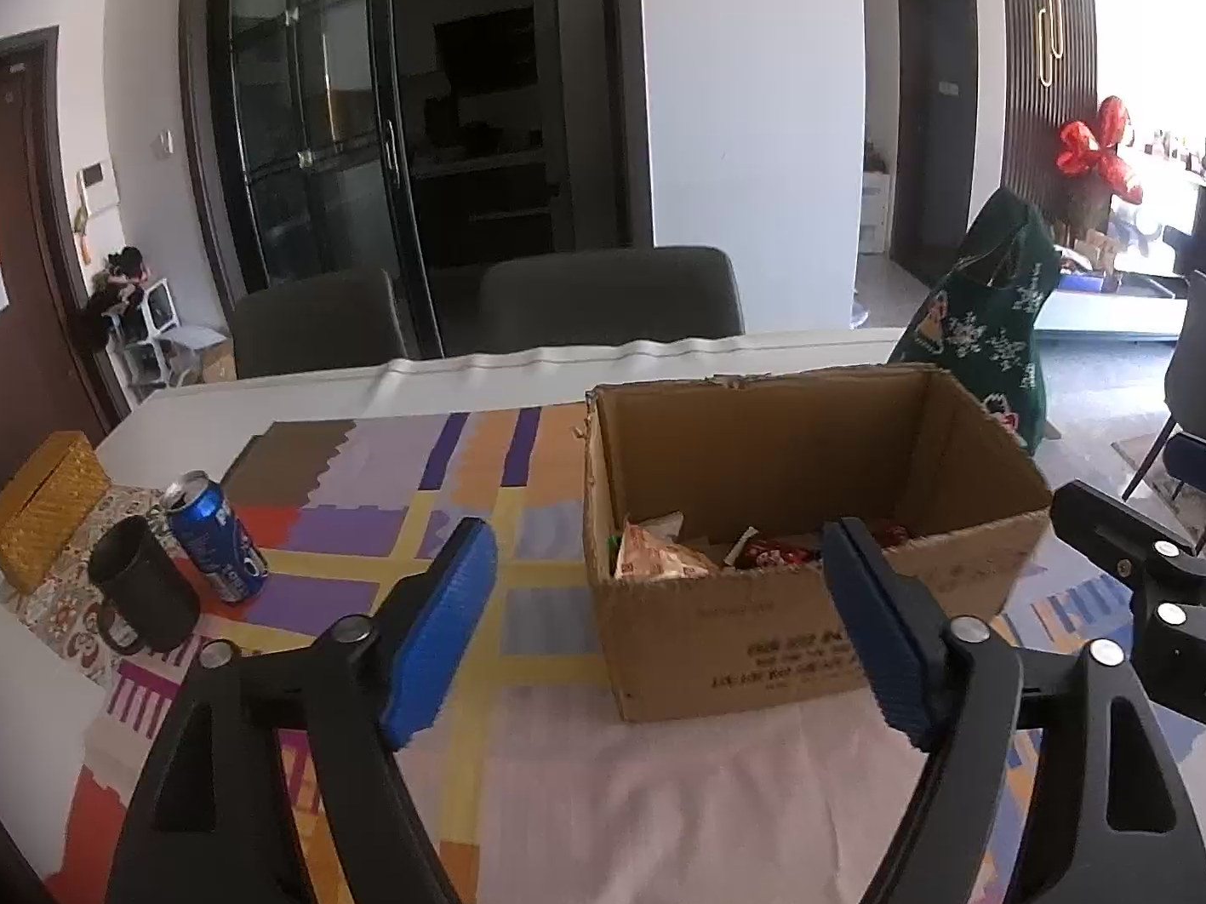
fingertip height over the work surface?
Roughly 21.4cm.
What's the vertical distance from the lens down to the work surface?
Roughly 31.0cm.
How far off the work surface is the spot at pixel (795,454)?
Roughly 9.0cm.
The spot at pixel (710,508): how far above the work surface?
Roughly 4.8cm.
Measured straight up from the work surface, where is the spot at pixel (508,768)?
Roughly 0.0cm.
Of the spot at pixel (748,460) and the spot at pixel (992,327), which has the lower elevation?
The spot at pixel (748,460).
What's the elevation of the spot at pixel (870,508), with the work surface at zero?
Roughly 2.7cm.
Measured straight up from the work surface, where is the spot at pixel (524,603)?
Roughly 0.0cm.
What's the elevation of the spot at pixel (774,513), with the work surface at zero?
Roughly 3.6cm.
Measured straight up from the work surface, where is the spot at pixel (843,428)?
Roughly 10.9cm.
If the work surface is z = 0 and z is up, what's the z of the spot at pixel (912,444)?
Roughly 8.8cm.
